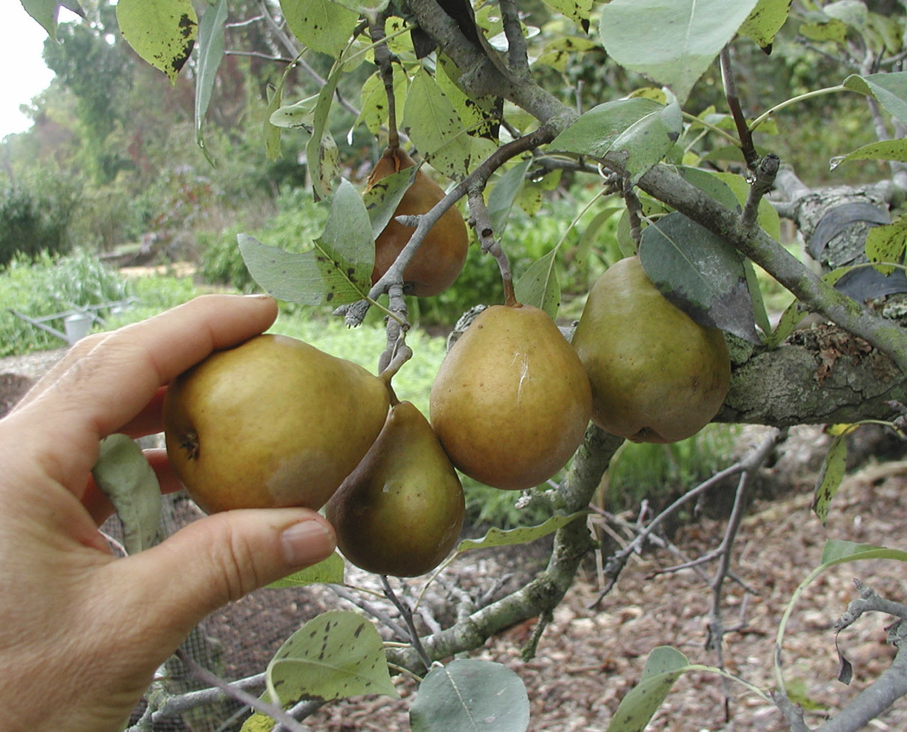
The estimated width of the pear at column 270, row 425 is 6 cm.
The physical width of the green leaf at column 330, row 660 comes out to 3 cm.
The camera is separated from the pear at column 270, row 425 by 34 cm.
